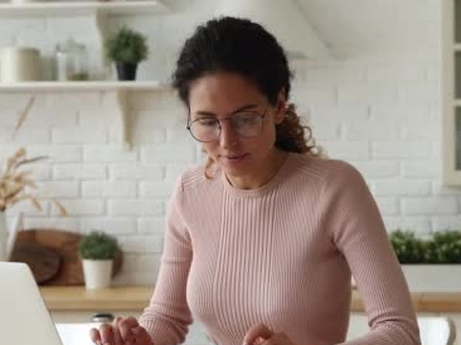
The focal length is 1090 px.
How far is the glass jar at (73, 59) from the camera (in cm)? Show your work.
Edge pixels: (70, 38), (70, 81)
Actual size ≈ 17.4 cm
Size in the image = 81 − 38 = 43 px
Distance from the camera = focal length × actual size ÷ size in the image = 1090 × 17.4 ÷ 43 = 441.1 cm
